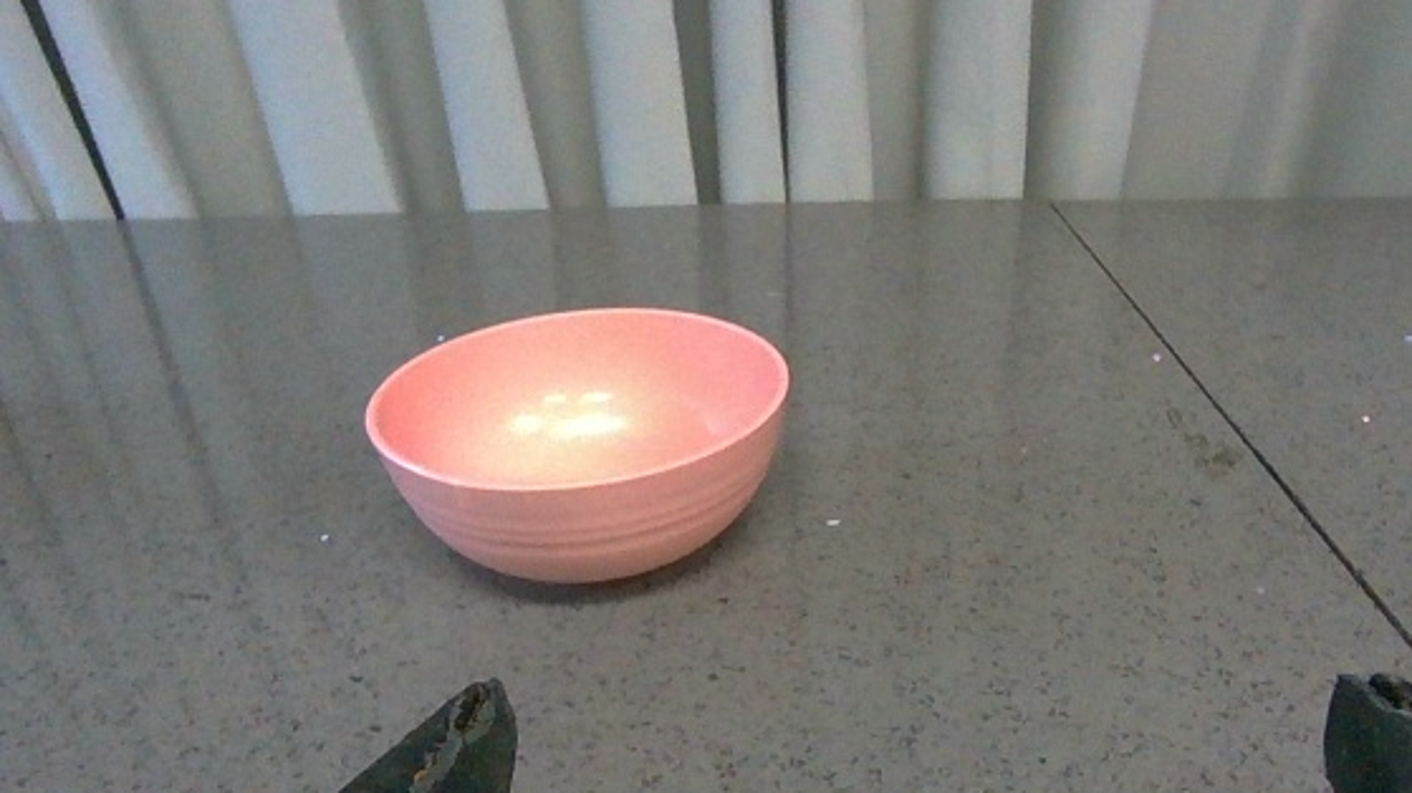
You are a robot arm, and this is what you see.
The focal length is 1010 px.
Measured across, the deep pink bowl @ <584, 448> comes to 120 mm.
